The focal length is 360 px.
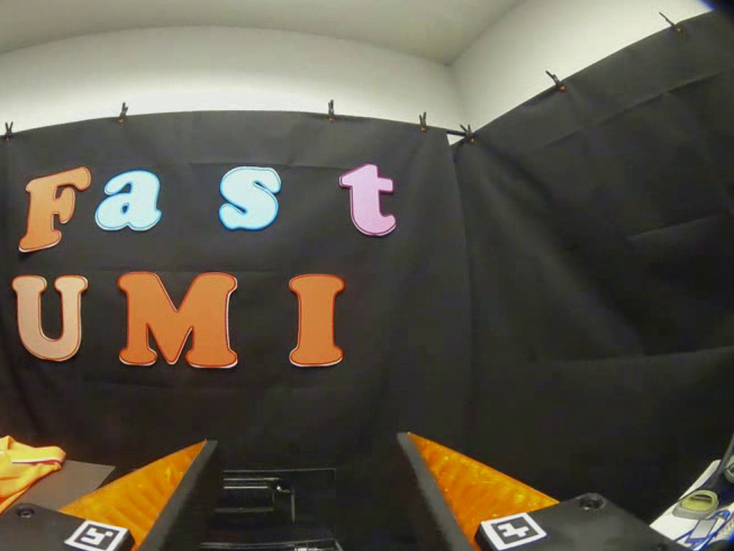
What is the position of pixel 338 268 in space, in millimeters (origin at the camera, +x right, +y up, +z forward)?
(-89, 27, 1162)

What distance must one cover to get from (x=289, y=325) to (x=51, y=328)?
814mm

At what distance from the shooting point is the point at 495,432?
108.7 centimetres

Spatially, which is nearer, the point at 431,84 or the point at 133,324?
the point at 133,324

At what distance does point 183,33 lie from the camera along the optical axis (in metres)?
1.484

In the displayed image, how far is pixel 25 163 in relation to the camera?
83.8cm

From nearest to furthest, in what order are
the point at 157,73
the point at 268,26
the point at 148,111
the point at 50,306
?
the point at 50,306 < the point at 148,111 < the point at 157,73 < the point at 268,26

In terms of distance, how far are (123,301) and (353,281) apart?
0.742 meters

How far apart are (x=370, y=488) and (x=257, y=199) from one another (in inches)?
47.10

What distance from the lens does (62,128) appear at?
916mm

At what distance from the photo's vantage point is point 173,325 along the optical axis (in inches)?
38.09

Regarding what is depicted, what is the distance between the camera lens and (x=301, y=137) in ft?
4.005

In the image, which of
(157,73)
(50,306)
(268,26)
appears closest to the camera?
(50,306)

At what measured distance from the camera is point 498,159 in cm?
126.2

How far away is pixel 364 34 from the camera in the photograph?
190.3cm

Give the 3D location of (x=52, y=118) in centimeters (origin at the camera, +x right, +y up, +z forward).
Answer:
(-151.1, 95.4, 110.4)

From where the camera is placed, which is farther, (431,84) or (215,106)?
(431,84)

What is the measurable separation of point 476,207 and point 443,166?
22.5 cm

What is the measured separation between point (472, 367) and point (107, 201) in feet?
4.674

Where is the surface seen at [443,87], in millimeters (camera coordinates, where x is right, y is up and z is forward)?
(575, 1462, 2113)

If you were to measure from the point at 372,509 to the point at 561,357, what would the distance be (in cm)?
87.7

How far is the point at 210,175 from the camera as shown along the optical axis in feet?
3.565
